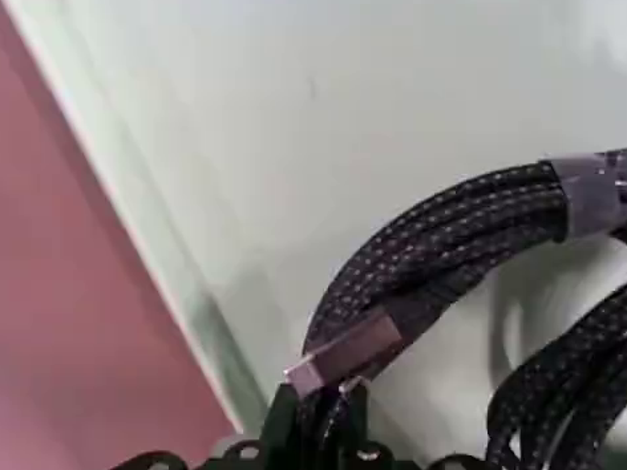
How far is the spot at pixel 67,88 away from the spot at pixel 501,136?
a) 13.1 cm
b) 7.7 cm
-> a)
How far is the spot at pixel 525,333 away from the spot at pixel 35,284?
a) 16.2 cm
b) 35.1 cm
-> a)
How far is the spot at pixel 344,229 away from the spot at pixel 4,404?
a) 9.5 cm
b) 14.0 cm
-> b)
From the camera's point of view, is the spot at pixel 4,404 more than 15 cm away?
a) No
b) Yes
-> b)
